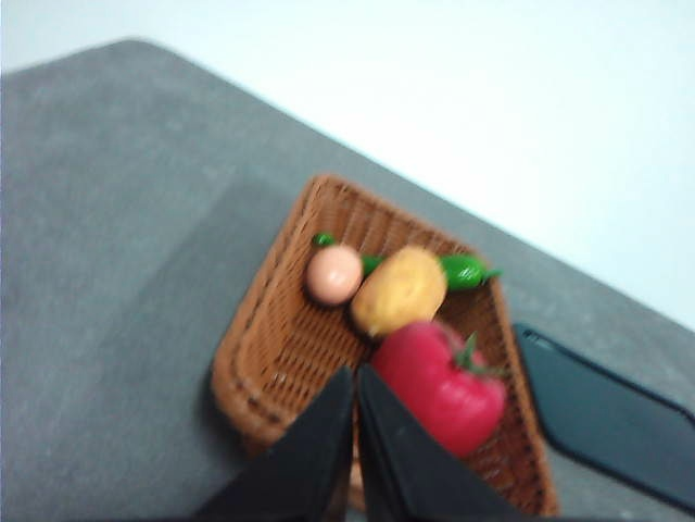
Distance from the jaw tips to the green vegetable at <467, 272> along the approach axis? Answer in a sentence. Answer: The gripper's remaining advance to be level with the green vegetable at <467, 272> is 304 mm.
Project the fingertip-to-orange-brown fruit at <400, 289> vector onto the approach axis: how long is it? Answer in a sentence. Answer: The along-axis distance from the fingertips to the orange-brown fruit at <400, 289> works out to 212 mm.
Is the basket at <270, 337> still farther away than 300 mm along the line the tool tip is pointing? (Y/N) Answer: N
